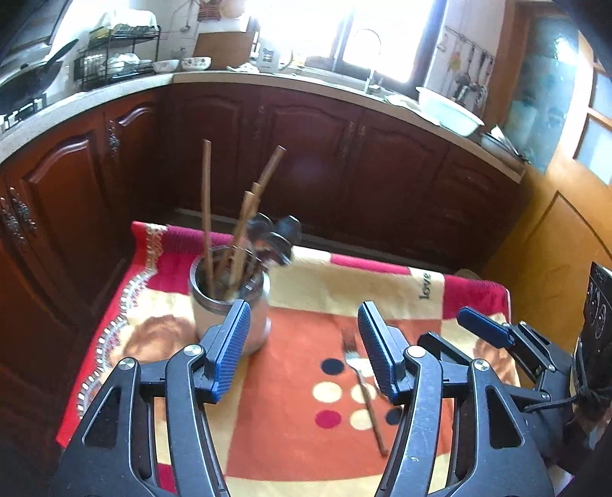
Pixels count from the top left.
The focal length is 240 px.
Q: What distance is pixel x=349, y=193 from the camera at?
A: 39.8 in
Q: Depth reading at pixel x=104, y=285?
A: 25.4 in
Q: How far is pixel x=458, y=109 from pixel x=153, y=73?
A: 57.8 in
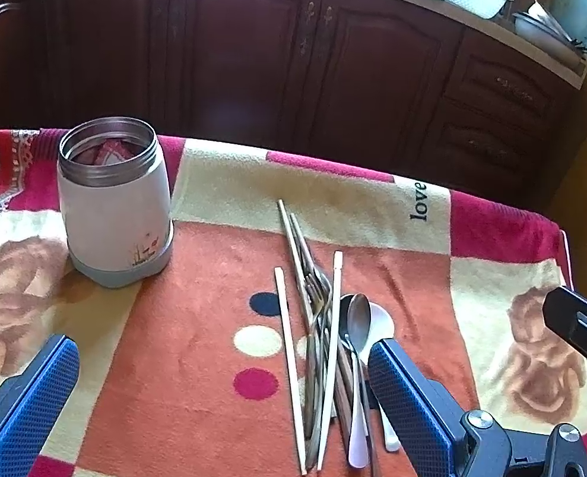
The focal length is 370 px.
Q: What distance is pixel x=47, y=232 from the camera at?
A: 12.8 in
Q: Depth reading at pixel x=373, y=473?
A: 9.5 in
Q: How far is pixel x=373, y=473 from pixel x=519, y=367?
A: 8.8 in
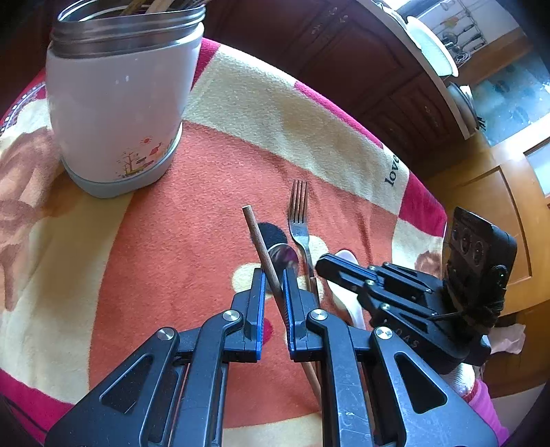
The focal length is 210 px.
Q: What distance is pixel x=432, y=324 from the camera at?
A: 4.1 in
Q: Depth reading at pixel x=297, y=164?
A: 8.8 in
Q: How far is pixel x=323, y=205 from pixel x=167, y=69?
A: 7.9 in
